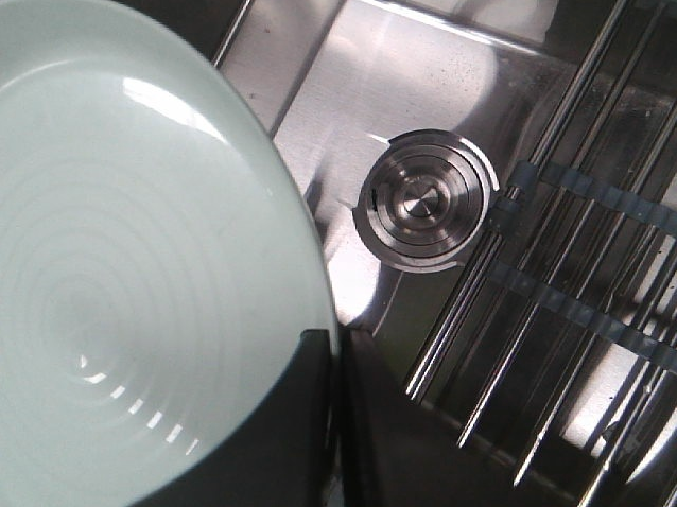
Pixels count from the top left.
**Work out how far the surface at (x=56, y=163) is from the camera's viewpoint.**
~0.155 m.

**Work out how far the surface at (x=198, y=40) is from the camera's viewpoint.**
~0.530 m.

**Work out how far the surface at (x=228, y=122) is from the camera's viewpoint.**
~0.136 m.

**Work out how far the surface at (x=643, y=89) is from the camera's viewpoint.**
~0.406 m.

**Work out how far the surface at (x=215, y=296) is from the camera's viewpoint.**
~0.145 m.

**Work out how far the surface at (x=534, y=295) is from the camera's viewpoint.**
~0.349 m.

